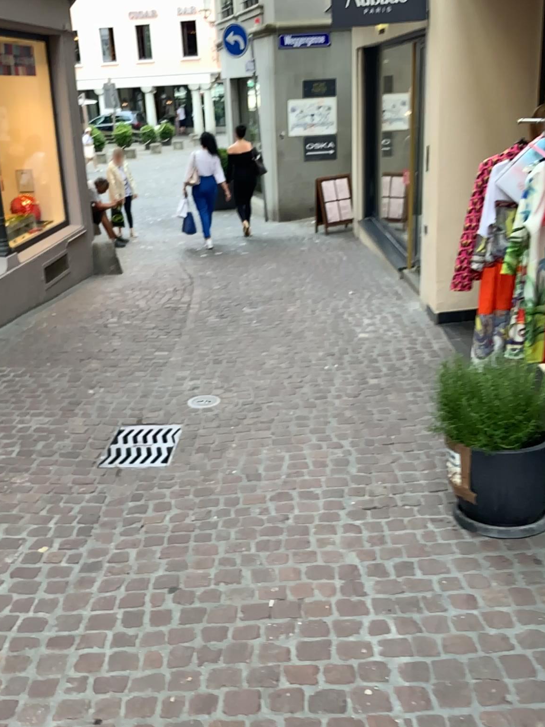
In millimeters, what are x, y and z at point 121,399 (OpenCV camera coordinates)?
(-954, 227, 4822)

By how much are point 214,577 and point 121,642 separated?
0.45 meters

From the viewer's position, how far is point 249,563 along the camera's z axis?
2.93 meters

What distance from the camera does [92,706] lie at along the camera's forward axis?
2.24 metres

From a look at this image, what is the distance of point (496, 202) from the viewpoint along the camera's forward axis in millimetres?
3640

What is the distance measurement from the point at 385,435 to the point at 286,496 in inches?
33.2

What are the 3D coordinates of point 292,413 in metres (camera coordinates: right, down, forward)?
(0.12, 0.29, 4.43)

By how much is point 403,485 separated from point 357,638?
1130 mm

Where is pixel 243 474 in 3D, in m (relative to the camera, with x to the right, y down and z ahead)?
(-0.14, 0.54, 3.71)

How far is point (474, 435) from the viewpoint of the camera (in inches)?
115

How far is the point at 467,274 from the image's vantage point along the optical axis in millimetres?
3928

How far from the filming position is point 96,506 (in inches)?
136

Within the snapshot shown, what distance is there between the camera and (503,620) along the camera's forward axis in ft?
8.22

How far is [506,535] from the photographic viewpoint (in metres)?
3.00

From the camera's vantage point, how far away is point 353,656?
239cm

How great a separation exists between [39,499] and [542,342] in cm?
244
